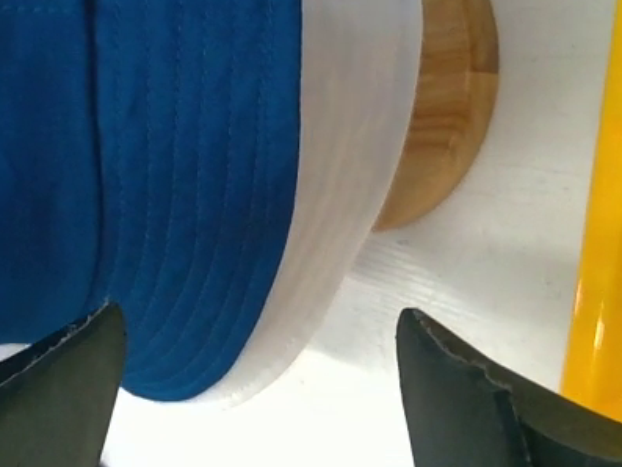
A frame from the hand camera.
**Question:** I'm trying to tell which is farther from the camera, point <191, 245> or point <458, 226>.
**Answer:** Point <458, 226>.

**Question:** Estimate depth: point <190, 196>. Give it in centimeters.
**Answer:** 15.9 centimetres.

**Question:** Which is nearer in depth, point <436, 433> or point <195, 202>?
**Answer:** Point <436, 433>.

